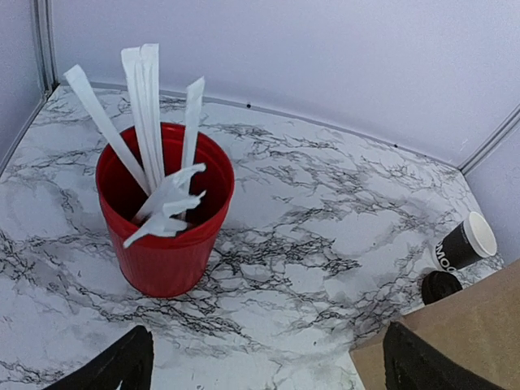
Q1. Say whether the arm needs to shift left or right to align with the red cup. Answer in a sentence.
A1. The red cup lies to the gripper's left.

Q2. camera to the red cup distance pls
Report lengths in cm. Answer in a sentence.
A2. Along the camera's viewing axis, the red cup is 20.7 centimetres out.

